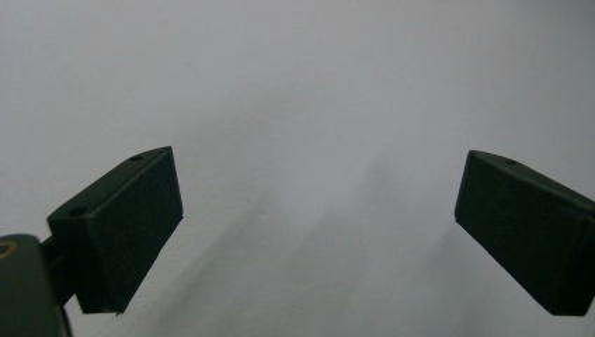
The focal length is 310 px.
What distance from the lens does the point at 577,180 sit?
0.142 metres

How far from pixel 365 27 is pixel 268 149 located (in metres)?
0.108

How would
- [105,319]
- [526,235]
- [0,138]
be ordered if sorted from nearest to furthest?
[526,235] < [105,319] < [0,138]

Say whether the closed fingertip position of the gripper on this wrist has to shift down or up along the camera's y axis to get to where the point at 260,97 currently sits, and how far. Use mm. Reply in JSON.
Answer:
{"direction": "up", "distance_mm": 40}

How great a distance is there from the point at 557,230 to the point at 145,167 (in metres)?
0.097

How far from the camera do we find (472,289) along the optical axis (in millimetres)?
117

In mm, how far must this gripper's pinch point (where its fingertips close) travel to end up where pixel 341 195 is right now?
28

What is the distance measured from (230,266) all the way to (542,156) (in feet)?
0.510

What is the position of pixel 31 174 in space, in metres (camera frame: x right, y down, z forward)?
(-0.123, 0.003, 0.139)

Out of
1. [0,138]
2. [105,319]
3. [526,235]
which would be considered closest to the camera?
[526,235]

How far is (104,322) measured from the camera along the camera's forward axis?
0.111m

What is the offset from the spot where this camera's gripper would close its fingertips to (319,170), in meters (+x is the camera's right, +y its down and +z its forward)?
(0.000, -0.001, 0.031)

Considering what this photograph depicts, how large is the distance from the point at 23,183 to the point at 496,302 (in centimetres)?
20.7

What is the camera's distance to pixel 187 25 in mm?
191

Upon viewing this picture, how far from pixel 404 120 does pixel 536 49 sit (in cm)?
10.6

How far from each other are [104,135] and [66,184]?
0.094 ft

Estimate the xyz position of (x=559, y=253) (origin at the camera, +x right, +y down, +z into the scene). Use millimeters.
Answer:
(55, 18, 63)

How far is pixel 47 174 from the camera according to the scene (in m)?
0.139

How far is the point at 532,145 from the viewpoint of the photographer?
151 millimetres

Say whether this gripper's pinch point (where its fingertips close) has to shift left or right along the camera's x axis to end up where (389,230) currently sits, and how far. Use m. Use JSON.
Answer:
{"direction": "right", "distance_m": 0.029}

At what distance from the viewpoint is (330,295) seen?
0.116 metres

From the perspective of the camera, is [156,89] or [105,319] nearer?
[105,319]

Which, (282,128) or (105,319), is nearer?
(105,319)

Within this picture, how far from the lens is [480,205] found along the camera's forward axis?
0.086m

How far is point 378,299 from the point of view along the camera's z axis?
0.379 ft

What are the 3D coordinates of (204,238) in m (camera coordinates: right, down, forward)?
(-0.039, 0.029, 0.126)
